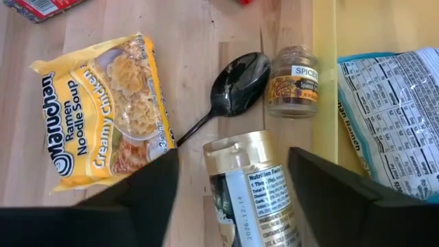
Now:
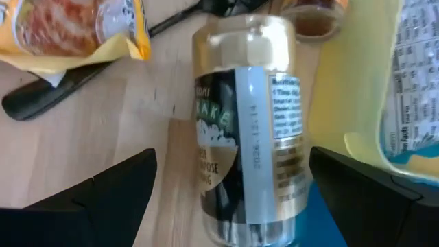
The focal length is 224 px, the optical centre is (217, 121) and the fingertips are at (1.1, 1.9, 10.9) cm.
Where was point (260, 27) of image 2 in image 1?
[235, 145]
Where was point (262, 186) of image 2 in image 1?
out of view
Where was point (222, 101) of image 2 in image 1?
[222, 194]
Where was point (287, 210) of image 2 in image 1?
out of view
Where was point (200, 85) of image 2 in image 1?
[211, 181]
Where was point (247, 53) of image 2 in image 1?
[230, 163]
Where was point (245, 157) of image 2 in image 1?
[241, 232]
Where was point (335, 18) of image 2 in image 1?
[306, 108]
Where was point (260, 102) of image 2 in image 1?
[244, 194]
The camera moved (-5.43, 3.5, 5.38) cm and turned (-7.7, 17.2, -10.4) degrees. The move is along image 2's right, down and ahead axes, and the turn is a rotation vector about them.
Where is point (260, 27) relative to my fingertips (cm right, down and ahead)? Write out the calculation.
Match in image 1: (235, 145)
Lens distortion: small
Without the rotation = (235, 145) rotated by (7.7, -17.2, 10.4) degrees = (165, 112)
Parallax in x = 165 - 260 = -95 px
Pixels from centre = 165 - 217 = -52 px
Depth = (focal length * move right - pixels from centre * move ahead) / parallax = (224 * (-5.43) - (-52) * 5.38) / (-95) = (-1216.32 - (-279.76)) / (-95) = -936.56 / (-95) = 9.9 cm
Right of the camera = (x - centre x) * depth / focal length = (260 - 217) * 9.9 / 224 = 1.9 cm
Down from the camera = (y - centre y) * depth / focal length = (27 - 121) * 9.9 / 224 = -4.2 cm
Offset = (right, down, depth) - fingertips = (1.9, -4.2, 9.9) - (1.1, 1.9, 10.9) = (0.8, -6.1, -1.0) cm
Between the fingers? no
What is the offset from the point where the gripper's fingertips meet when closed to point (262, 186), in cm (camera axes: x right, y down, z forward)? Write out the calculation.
Match in image 1: out of view, so can't triangulate
Depth: about 10.0 cm
Right of the camera = (x - centre x) * depth / focal length = (262 - 217) * 10.0 / 224 = 2.0 cm
Down from the camera = (y - centre y) * depth / focal length = (186 - 121) * 10.0 / 224 = 2.9 cm
Offset = (right, down, depth) - fingertips = (2.0, 2.9, 10.0) - (1.1, 1.9, 10.9) = (0.9, 1.0, -0.9) cm
Between the fingers? yes
